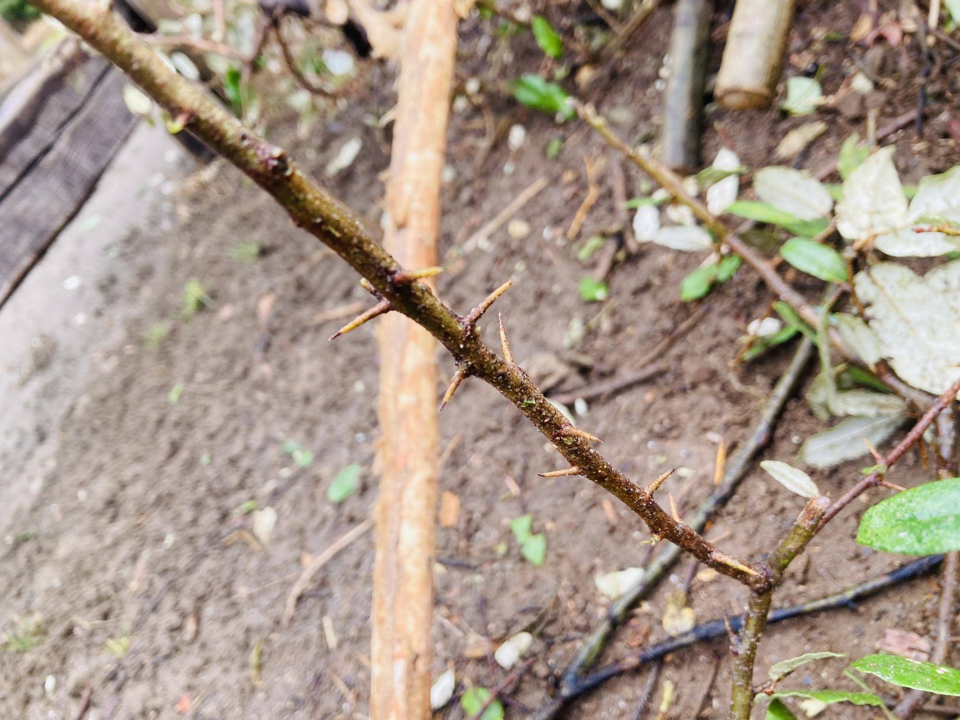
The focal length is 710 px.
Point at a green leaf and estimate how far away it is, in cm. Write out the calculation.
Location: (829, 697)
Endpoints: (757, 695), (882, 701)
Apparent span = √((882 - 757)² + (701 - 695)²) = 125 px
True span ≈ 5.6 cm
Distance = focal length × true span / apparent span = 710 × 5.6 / 125 = 31.8 cm
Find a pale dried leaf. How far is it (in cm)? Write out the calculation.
Location: (846, 440)
Endpoints: (797, 458), (903, 419)
Apparent span = √((903 - 797)² + (458 - 419)²) = 113 px
True span ≈ 6.9 cm
Distance = focal length × true span / apparent span = 710 × 6.9 / 113 = 43.4 cm
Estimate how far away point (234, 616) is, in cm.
60.1
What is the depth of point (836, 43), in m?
0.578
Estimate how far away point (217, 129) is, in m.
0.209
